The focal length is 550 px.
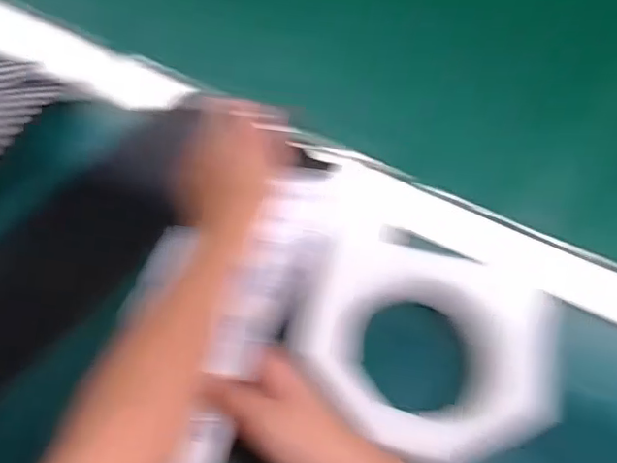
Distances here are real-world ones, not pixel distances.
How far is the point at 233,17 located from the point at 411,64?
0.299 meters

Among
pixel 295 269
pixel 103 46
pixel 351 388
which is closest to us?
pixel 351 388

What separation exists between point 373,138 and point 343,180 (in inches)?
22.29

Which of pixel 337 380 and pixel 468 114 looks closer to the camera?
pixel 337 380

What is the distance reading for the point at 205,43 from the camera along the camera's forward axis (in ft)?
3.145

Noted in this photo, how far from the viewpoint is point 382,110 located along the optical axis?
3.263 feet

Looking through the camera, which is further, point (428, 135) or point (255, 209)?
point (428, 135)

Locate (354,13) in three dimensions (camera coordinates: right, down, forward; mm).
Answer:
(64, -341, 964)

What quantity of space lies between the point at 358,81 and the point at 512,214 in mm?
330

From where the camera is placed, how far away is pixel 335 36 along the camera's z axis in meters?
0.978

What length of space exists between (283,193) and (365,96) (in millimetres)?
605

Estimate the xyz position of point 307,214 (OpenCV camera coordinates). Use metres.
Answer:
(-0.004, -0.012, 0.424)

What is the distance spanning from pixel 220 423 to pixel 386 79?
781 mm

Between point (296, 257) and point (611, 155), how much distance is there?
665 mm

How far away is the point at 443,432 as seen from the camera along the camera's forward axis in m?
0.329

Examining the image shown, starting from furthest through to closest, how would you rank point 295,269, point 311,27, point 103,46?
point 311,27, point 103,46, point 295,269

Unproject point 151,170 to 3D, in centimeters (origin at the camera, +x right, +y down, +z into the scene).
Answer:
(-14.0, -5.3, 48.3)

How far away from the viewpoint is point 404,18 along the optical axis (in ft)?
3.117

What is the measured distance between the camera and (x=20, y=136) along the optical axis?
0.440 m

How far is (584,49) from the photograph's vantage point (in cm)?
85.2

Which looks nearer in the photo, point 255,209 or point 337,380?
point 337,380

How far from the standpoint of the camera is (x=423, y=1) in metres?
0.934

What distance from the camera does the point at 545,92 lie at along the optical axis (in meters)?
0.886
